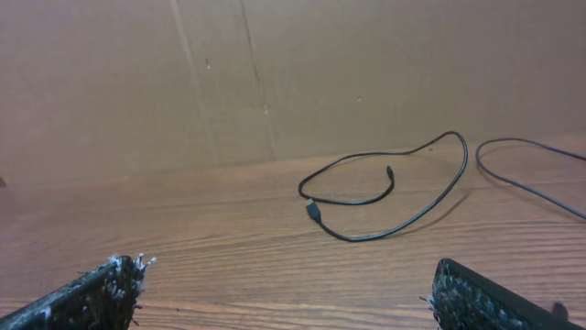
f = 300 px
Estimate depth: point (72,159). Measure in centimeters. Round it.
Roughly 77 centimeters
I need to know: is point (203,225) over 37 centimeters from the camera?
Yes
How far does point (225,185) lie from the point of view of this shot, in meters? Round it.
Roughly 0.60 meters
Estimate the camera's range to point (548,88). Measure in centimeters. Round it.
Roughly 51 centimeters
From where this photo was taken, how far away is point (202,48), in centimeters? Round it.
Roughly 59 centimeters
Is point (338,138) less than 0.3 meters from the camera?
No
